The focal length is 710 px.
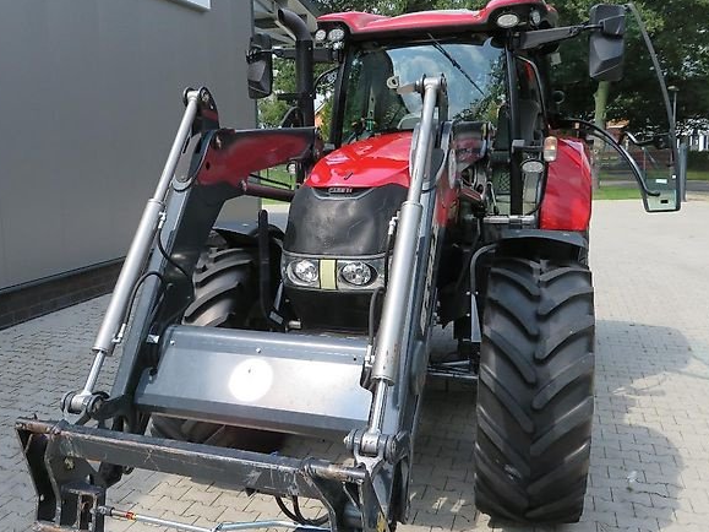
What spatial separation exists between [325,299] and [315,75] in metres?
2.07

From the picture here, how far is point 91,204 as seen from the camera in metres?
8.37

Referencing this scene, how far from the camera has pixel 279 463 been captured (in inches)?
89.4

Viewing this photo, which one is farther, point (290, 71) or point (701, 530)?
point (290, 71)

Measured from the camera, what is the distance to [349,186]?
127 inches

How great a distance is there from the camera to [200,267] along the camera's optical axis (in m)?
3.97

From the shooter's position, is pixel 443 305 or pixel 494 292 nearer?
pixel 494 292

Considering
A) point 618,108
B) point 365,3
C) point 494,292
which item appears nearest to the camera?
point 494,292

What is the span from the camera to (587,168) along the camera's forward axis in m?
4.86

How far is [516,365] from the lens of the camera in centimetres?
318

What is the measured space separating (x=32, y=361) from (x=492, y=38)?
15.4 ft

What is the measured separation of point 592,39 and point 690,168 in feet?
110

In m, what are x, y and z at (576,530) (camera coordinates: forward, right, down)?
(3.48, 1.05, 1.25)

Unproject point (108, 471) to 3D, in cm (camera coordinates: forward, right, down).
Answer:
(269, -94, 79)

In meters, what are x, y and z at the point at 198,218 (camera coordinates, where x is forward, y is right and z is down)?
(3.48, -0.77, -0.23)

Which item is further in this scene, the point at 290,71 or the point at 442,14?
the point at 290,71

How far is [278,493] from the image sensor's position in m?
2.28

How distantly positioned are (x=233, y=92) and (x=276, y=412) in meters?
9.99

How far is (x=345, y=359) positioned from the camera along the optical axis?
2.75 meters

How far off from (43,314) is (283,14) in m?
5.21

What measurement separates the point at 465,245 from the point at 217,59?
8237 mm

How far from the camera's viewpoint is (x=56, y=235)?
779 centimetres

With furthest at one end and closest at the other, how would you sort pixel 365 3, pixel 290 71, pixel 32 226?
1. pixel 365 3
2. pixel 290 71
3. pixel 32 226
